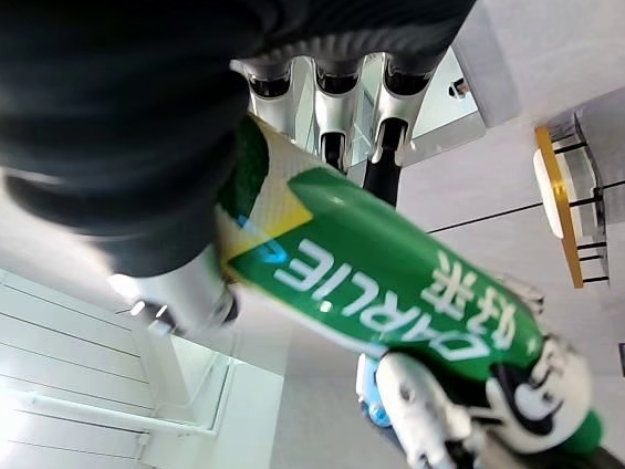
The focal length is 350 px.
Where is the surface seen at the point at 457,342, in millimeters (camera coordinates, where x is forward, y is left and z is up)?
(124, -51, -38)

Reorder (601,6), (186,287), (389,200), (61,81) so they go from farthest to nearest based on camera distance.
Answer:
(601,6), (389,200), (186,287), (61,81)

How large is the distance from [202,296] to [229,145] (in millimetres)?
48

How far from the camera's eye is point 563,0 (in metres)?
0.358

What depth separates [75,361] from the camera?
198.7cm

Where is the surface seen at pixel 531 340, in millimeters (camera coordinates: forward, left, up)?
(130, -80, -39)

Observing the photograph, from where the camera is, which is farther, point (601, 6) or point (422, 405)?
point (601, 6)

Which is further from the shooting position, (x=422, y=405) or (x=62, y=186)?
(x=422, y=405)

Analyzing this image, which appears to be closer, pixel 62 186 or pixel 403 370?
pixel 62 186

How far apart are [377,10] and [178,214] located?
0.189ft

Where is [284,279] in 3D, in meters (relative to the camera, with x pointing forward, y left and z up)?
(0.114, 0.009, -0.015)

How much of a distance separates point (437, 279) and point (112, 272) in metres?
0.102

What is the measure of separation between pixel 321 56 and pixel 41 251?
4.275 feet

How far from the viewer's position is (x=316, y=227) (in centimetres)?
10.2

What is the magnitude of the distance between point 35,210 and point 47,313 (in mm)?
2242

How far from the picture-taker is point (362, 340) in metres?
0.124

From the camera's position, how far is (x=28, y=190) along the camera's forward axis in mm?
64

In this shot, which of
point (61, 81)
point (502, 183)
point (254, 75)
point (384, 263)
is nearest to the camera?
point (61, 81)

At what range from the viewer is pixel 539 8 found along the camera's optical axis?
0.368 m

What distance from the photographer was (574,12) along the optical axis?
36.4cm

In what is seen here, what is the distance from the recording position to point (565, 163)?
1.426ft

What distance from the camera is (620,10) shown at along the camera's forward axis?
0.352 m

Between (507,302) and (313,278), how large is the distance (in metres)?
0.078
